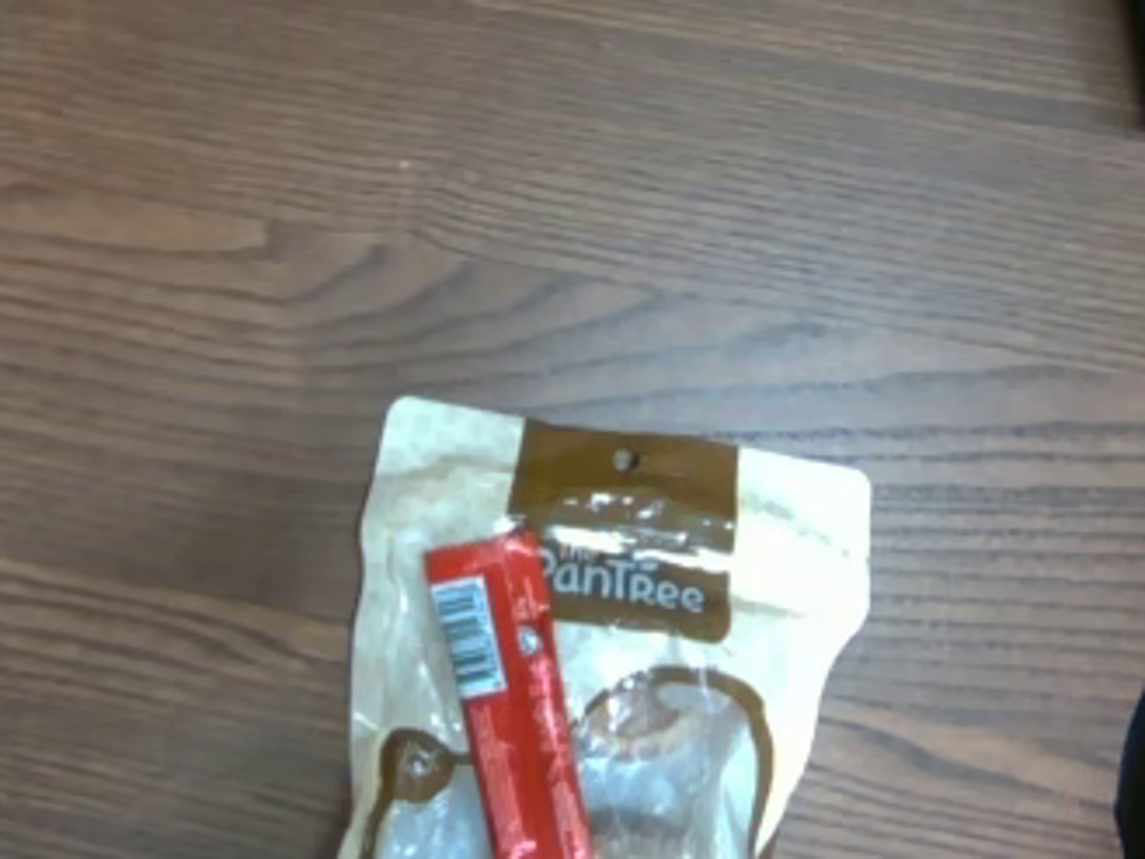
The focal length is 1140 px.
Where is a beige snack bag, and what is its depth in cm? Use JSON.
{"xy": [704, 537], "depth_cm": 34.6}
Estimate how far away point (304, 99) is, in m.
0.387
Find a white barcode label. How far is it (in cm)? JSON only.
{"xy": [457, 596], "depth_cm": 32.7}
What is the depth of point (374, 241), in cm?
37.8
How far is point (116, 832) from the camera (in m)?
0.345
